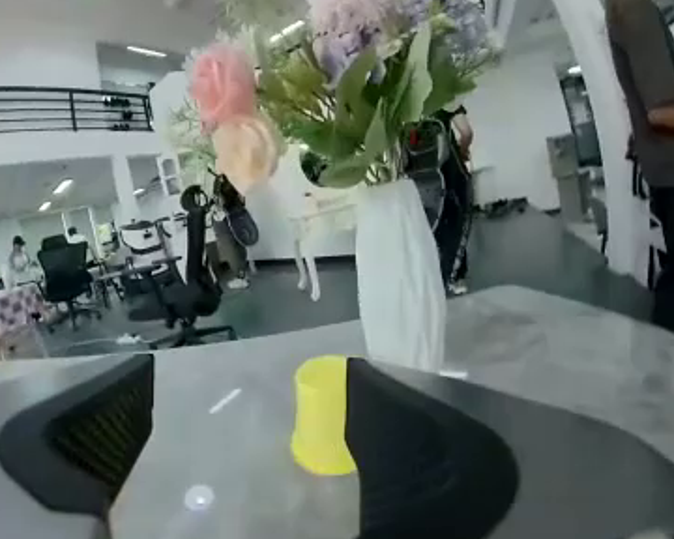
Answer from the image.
Input: Between the yellow cup near [322, 416] and point [171, 34], which is nearer the lens?
Output: The yellow cup near [322, 416]
Input: What's the spatial distance between point [21, 43] and point [281, 364]? No need to be exact.
Output: Around 20 ft
Input: how much deeper in the frame is point [195, 251] than point [457, 8]
No need to be exact.
Output: Around 5 ft
